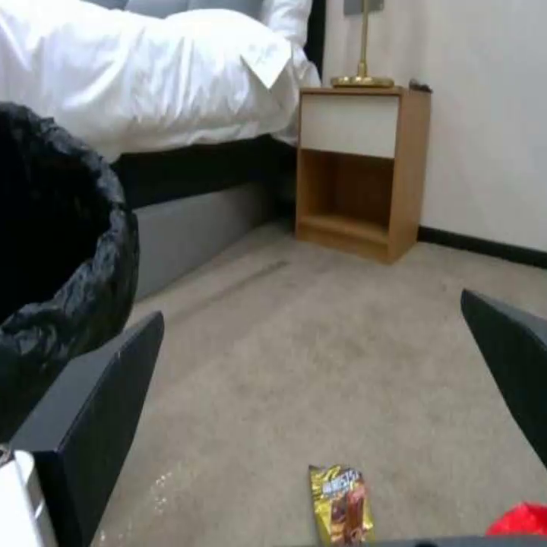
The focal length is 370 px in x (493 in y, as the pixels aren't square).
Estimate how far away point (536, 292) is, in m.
1.129
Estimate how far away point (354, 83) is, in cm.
127.4
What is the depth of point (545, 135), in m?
1.230
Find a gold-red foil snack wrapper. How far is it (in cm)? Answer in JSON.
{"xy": [341, 502], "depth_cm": 49.7}
